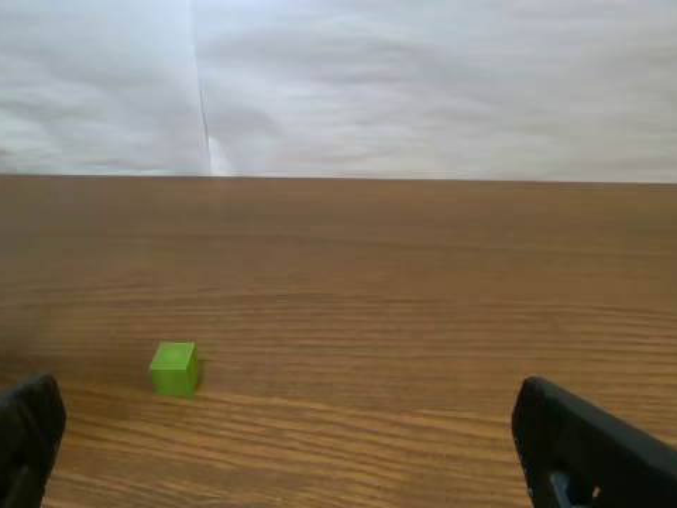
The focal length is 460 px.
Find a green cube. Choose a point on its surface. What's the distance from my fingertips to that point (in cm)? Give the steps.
Where the fingertips would meet: pixel (287, 401), depth: about 9.9 cm
Green cube: pixel (172, 367), depth: about 32.1 cm
Ahead = object depth - fingertip depth = 32.1 - 9.9 = 22.2 cm
Right of the fingertips: about -7.9 cm
Down from the fingertips: about 4.5 cm
Total distance = sqrt(ahead^2 + right^2 + down^2) = sqrt(22.2^2 + (-7.9)^2 + 4.5^2) = 24.0 cm
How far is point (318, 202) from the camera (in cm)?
58.4
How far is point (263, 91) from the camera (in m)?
0.596
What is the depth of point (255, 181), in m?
0.650
